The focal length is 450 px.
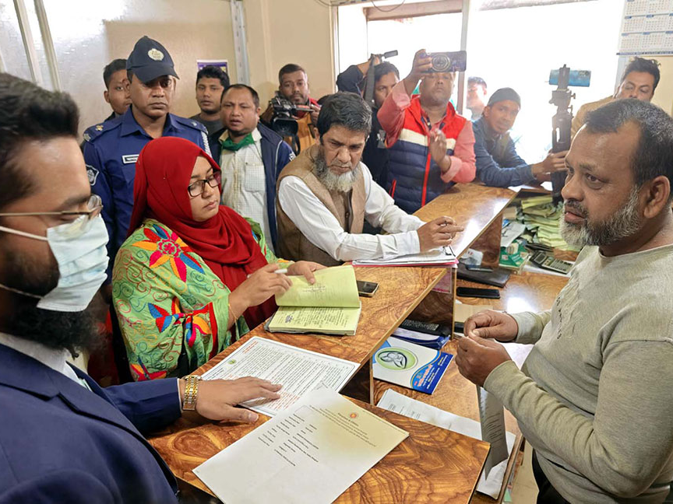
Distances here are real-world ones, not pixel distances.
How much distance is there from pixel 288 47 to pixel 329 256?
139 inches

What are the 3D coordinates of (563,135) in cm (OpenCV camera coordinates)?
(155, -79, 306)

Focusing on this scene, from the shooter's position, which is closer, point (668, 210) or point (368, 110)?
point (668, 210)

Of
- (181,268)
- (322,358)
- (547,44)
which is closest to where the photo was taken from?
(322,358)

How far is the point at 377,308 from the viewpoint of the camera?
1.47 metres

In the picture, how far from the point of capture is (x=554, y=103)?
3.05 meters

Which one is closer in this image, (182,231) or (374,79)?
(182,231)

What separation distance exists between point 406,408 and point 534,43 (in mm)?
3730

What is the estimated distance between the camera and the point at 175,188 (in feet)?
4.98

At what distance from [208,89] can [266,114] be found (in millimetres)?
526

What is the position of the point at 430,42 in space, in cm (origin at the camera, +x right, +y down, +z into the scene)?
(92, -205, 441)

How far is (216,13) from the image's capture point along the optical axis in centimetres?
460

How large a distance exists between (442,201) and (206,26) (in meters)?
3.28

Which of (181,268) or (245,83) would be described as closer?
(181,268)

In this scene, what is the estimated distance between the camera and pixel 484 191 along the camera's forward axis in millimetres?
2851

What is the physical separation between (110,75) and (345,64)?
2.54 metres

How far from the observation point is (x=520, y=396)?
3.48ft

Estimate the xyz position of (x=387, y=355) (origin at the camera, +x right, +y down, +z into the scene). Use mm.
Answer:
(209, 425, 1842)

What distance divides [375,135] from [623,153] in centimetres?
212

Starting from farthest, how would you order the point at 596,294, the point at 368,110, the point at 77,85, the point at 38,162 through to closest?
the point at 77,85 > the point at 368,110 > the point at 596,294 > the point at 38,162

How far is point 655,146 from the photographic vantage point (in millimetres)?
936

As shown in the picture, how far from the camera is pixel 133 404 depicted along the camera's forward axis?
3.24 ft

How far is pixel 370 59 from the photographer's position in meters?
3.80
